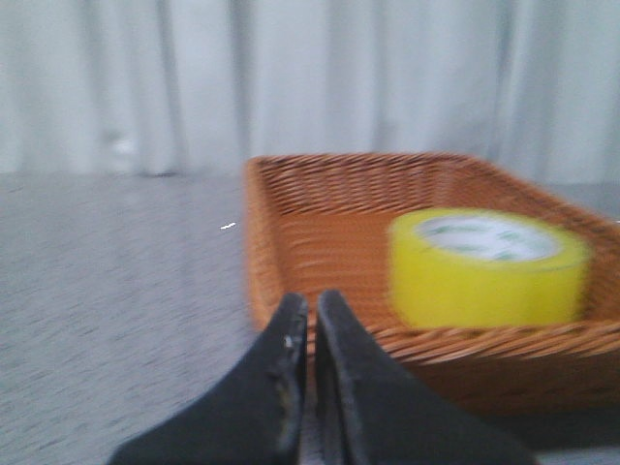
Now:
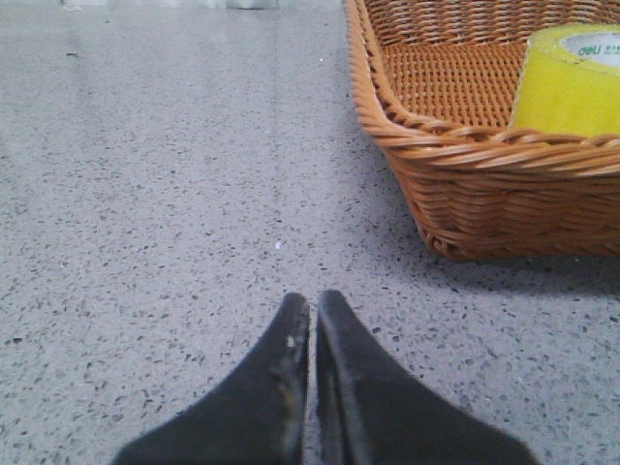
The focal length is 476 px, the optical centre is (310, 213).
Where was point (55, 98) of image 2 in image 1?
out of view
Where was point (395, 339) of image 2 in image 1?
out of view
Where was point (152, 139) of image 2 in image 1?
[52, 319]
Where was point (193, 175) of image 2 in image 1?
[92, 359]
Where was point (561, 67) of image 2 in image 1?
[412, 253]
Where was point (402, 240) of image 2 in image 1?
hidden
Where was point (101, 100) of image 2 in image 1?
[1, 278]
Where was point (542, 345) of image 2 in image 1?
out of view
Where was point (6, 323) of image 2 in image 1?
out of view
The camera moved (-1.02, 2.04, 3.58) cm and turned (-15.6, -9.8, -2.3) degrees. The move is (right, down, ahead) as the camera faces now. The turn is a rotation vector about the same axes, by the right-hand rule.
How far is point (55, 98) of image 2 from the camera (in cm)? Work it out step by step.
Match in image 1: out of view, so can't triangulate
Depth by eye ≈ 35.9 cm
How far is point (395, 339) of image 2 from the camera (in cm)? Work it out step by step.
Match in image 1: out of view, so can't triangulate
Depth by eye ≈ 16.8 cm
